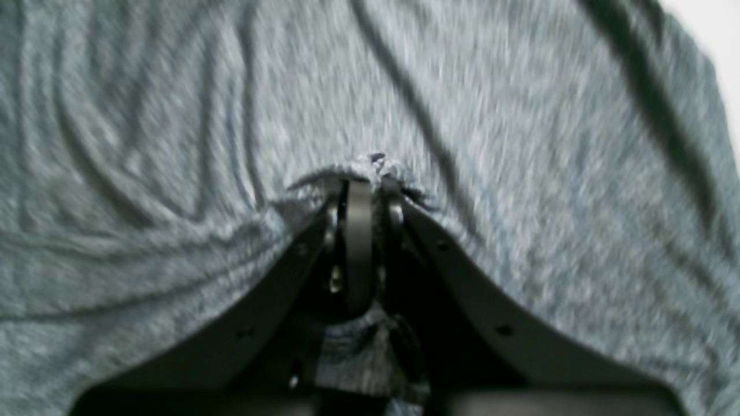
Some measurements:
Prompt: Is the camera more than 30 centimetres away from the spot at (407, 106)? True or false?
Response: False.

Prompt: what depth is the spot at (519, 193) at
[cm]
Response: ~16.0 centimetres.

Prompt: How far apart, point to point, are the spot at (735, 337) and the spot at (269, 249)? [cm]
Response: ~21.5 centimetres.

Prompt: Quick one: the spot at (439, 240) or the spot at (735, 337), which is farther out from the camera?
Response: The spot at (735, 337).

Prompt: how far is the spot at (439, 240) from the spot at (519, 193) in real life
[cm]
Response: ~9.6 centimetres.

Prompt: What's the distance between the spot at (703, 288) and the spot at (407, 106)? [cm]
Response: ~16.8 centimetres.

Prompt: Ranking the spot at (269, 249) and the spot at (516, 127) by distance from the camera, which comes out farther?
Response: The spot at (516, 127).

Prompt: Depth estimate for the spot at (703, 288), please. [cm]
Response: ~14.6 centimetres.

